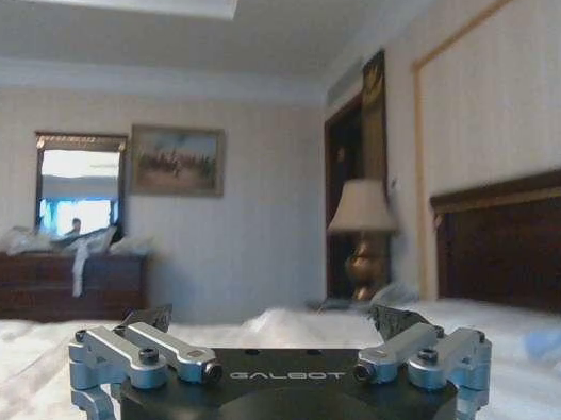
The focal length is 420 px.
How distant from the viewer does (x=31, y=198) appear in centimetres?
332.6

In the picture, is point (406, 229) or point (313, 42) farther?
point (313, 42)

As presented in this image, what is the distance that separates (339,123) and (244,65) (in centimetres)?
97.3

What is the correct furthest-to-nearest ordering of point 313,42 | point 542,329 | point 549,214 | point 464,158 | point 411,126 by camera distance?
point 313,42 > point 411,126 > point 464,158 > point 549,214 > point 542,329

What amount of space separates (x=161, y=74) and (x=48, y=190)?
4.588 ft

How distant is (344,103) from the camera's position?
3555 millimetres

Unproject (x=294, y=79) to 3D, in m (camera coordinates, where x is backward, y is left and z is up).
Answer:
(-3.960, -0.125, 1.233)

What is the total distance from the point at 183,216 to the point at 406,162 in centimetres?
195.1

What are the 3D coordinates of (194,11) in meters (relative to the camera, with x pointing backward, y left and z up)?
(-2.795, 0.585, 1.348)

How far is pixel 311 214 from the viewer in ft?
12.862

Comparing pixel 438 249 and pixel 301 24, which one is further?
pixel 301 24

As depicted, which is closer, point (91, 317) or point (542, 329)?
point (542, 329)

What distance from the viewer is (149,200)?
11.695 feet

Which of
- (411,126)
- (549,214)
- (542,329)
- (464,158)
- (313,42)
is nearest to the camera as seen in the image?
(542,329)

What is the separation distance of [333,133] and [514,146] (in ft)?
6.965

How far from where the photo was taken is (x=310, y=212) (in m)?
3.919

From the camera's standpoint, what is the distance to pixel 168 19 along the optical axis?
2.867 metres

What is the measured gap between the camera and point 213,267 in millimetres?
3645

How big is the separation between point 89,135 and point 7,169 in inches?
28.39

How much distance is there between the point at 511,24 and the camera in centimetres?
180.8

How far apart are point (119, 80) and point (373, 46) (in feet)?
7.064

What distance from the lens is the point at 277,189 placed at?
385.9 cm

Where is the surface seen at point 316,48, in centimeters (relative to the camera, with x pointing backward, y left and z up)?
(-338.0, -28.5, 129.7)
